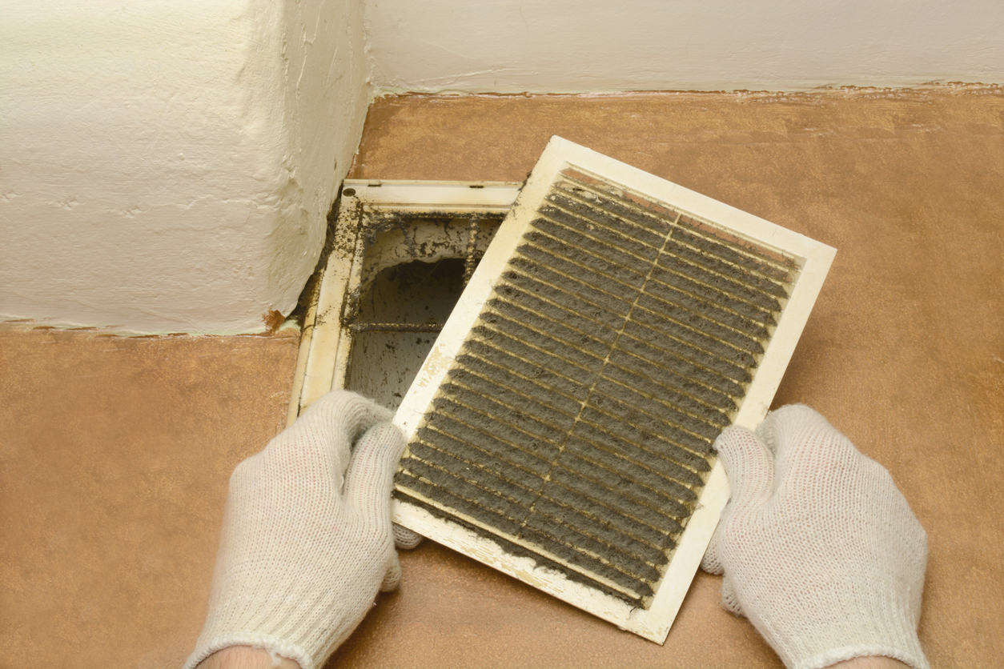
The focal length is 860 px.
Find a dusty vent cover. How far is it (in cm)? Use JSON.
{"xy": [604, 382], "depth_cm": 48.2}
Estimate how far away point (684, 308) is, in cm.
49.4
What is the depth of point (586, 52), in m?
0.611
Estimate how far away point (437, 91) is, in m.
0.635
